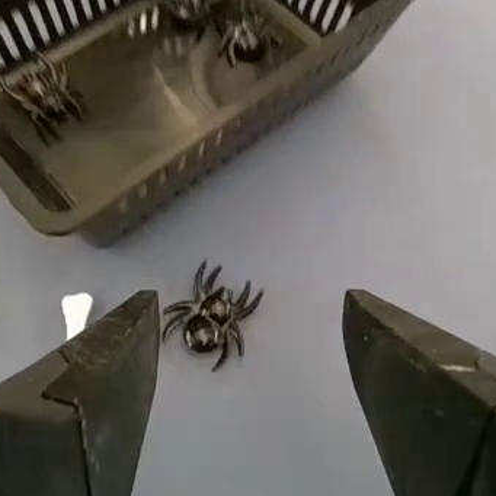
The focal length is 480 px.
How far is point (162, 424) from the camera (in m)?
0.139
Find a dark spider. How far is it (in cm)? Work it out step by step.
Pixel: (44, 93)
Opposite edges: (24, 110), (67, 77)
Size in pixels = √((67 − 24)² + (110 − 77)²) = 54 px
Physical size ≈ 2.1 cm
Distance = focal length × physical size / size in pixels = 480 × 2.1 / 54 = 18.7 cm
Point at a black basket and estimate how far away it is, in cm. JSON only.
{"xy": [184, 108], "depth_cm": 18.6}
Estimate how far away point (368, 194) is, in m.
0.176
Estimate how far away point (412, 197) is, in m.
0.176
